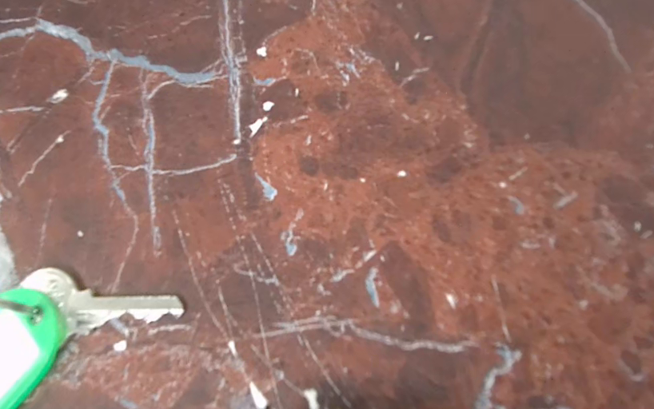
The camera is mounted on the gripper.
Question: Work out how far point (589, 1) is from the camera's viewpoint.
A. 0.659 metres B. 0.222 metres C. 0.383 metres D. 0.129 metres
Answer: D

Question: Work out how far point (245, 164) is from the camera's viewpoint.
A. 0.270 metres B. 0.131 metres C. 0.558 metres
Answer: B

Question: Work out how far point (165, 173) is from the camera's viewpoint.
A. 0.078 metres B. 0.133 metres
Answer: B

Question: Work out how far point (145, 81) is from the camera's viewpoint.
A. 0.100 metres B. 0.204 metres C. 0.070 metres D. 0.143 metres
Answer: D

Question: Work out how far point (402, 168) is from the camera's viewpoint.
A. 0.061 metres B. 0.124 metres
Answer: B

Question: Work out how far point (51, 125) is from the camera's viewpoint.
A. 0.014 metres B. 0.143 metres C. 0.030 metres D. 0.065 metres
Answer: B

